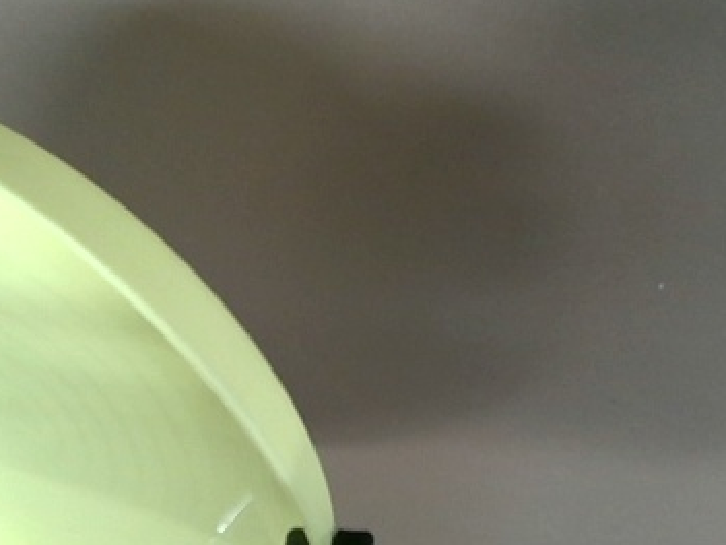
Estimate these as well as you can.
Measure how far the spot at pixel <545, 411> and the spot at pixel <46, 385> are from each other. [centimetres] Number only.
20.1
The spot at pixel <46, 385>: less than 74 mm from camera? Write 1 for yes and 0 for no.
0
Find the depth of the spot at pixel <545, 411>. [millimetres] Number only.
314
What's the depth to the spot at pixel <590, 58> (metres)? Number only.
0.244
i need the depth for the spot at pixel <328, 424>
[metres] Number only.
0.335
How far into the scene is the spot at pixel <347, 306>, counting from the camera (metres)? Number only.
0.304
